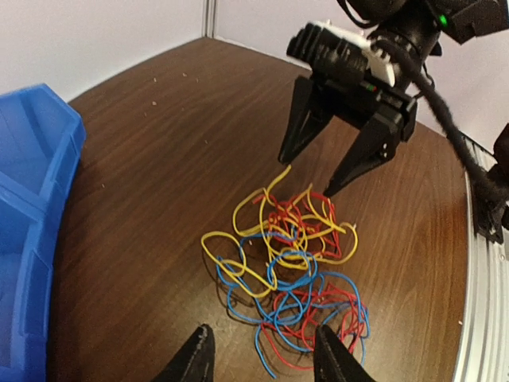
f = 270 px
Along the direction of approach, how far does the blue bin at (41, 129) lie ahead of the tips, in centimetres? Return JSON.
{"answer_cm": 20.9}
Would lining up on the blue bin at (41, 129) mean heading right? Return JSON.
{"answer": false}
